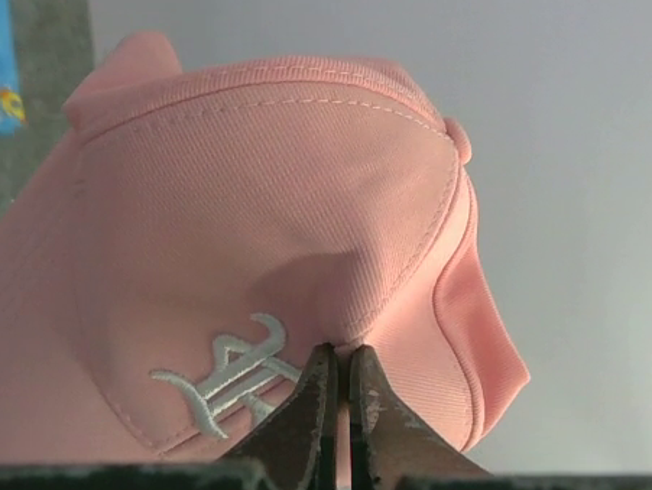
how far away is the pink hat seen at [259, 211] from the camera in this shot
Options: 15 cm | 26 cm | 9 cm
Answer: 15 cm
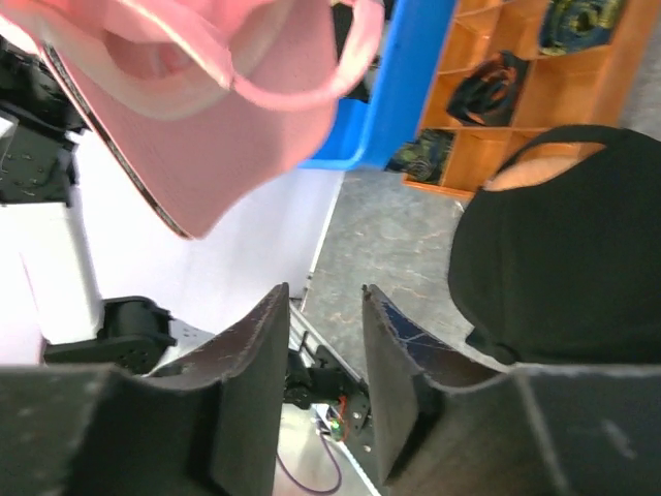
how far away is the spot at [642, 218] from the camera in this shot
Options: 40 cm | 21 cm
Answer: 21 cm
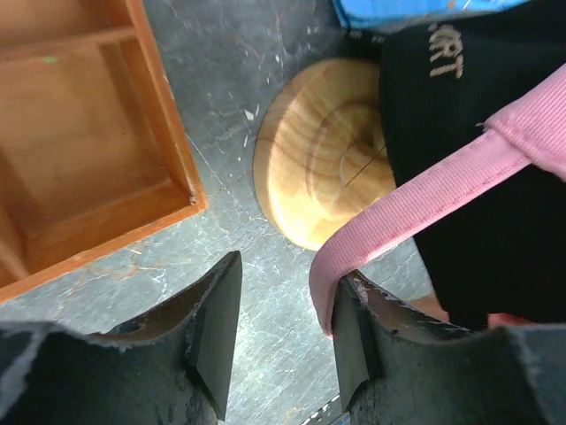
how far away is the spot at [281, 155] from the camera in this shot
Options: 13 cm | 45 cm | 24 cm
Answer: 24 cm
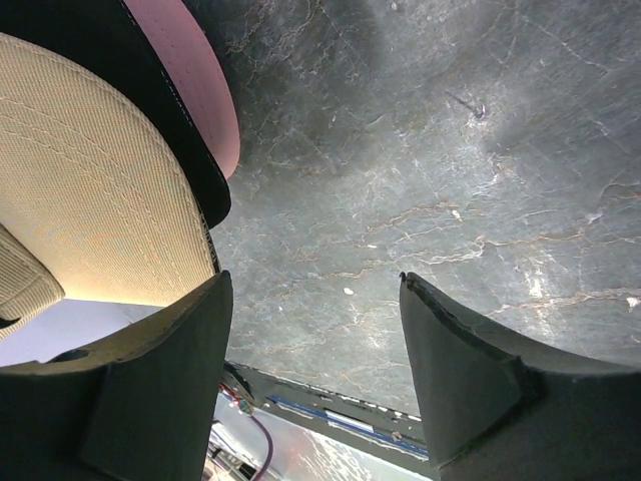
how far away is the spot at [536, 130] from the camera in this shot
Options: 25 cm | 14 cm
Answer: 14 cm
